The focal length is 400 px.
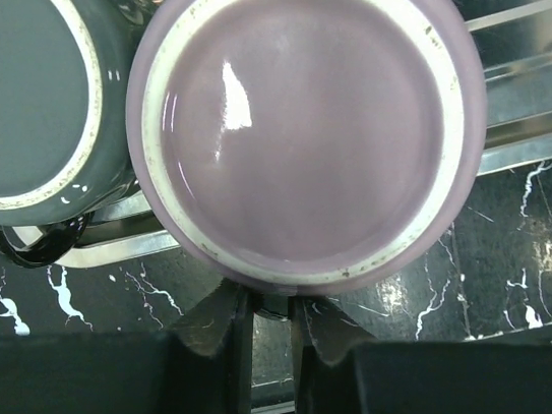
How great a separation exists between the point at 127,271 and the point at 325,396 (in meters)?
0.17

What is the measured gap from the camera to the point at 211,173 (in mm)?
94

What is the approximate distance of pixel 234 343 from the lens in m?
0.08

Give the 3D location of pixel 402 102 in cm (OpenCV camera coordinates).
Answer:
(2.7, -2.2, 8.5)

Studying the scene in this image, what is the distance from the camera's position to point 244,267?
98 millimetres

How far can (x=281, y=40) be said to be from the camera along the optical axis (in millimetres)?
83

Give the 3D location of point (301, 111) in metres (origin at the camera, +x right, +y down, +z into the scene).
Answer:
(0.006, -0.021, 0.088)

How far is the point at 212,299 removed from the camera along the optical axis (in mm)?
102

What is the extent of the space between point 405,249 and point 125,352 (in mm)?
71

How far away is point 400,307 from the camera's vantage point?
20.6 cm

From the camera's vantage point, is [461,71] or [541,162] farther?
[541,162]

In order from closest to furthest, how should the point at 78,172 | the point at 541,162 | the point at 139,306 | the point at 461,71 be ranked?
the point at 461,71
the point at 78,172
the point at 541,162
the point at 139,306

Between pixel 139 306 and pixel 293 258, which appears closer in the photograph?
pixel 293 258

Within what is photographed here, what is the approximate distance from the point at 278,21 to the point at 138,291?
171 millimetres

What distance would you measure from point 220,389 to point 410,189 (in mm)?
59

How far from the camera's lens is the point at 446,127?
8.4 cm

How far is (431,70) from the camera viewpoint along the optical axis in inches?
3.18

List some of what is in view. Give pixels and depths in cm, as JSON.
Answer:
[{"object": "mug", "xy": [305, 126], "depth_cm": 8.9}]
